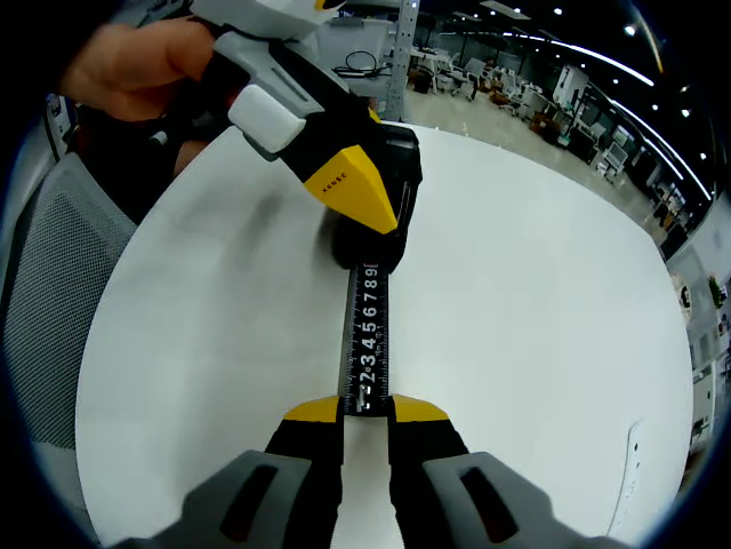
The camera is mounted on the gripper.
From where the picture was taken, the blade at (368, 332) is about 13 centimeters away.
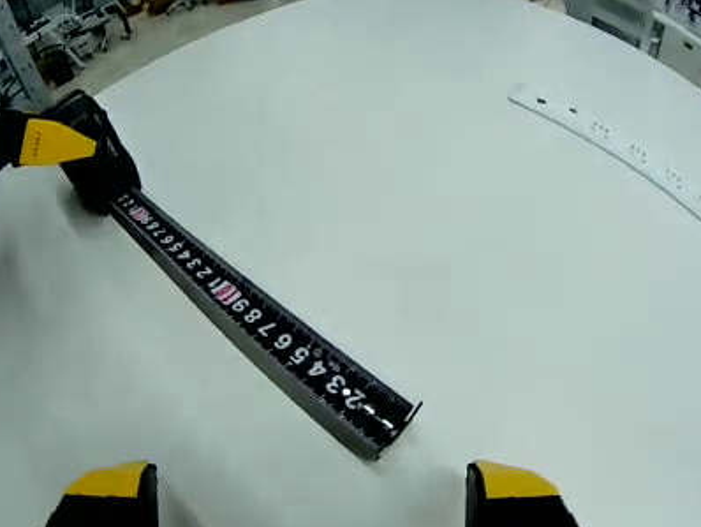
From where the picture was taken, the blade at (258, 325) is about 16 centimeters away.
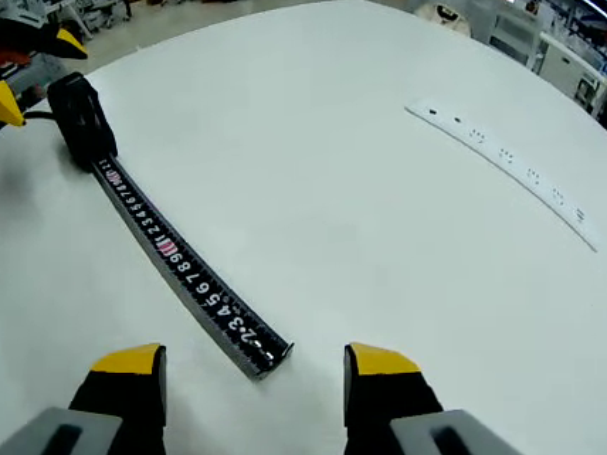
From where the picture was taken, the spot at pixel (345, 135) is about 28 centimeters away.
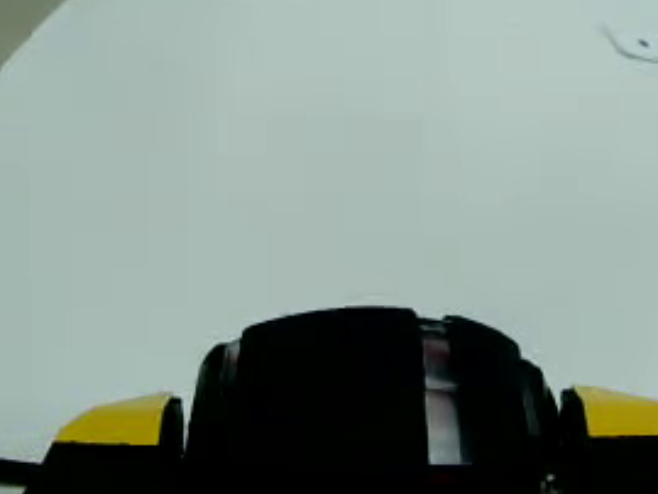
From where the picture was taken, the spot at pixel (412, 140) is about 26 centimeters away.
